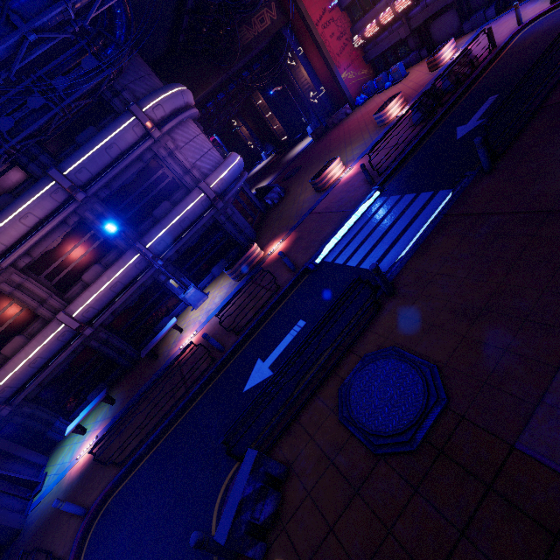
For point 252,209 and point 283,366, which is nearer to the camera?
point 283,366

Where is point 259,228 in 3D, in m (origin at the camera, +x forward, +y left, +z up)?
(19.47, 1.43, 3.56)

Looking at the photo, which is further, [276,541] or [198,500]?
[198,500]

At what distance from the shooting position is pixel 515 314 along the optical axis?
5.14 meters

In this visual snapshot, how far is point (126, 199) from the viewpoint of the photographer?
15312 mm

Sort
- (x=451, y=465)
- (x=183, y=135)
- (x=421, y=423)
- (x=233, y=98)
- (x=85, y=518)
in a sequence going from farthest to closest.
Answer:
1. (x=233, y=98)
2. (x=183, y=135)
3. (x=85, y=518)
4. (x=421, y=423)
5. (x=451, y=465)

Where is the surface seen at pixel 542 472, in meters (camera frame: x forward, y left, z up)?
(3.62, -3.40, -2.48)

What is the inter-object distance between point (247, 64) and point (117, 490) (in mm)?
32663

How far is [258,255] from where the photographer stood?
1512 cm

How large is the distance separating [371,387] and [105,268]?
14979 millimetres

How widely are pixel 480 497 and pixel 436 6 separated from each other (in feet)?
97.5

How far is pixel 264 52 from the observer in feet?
94.5

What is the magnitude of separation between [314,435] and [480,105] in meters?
14.7

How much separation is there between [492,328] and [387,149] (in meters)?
12.4

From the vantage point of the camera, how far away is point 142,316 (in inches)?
656

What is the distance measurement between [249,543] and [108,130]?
16.5 metres

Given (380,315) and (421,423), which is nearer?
(421,423)

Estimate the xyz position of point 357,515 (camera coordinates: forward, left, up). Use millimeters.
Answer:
(4543, -1256, -3826)

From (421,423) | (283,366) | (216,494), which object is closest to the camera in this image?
(421,423)

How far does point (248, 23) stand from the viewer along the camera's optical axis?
23609mm

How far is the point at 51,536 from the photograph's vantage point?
31.4 feet

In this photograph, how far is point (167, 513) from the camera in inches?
289

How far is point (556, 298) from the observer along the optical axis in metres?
4.91
